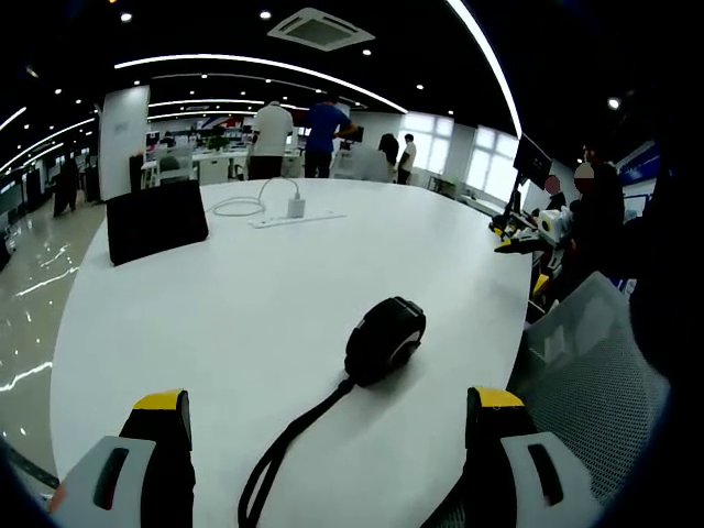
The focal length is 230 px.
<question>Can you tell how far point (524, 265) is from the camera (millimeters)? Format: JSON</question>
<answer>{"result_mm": 703}</answer>
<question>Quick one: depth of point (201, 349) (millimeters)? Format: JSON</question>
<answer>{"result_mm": 226}</answer>
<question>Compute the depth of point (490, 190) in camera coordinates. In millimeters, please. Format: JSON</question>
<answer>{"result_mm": 4462}</answer>
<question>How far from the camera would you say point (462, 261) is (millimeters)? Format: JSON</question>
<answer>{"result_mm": 583}</answer>
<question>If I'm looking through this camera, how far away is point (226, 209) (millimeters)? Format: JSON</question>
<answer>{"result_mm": 621}</answer>
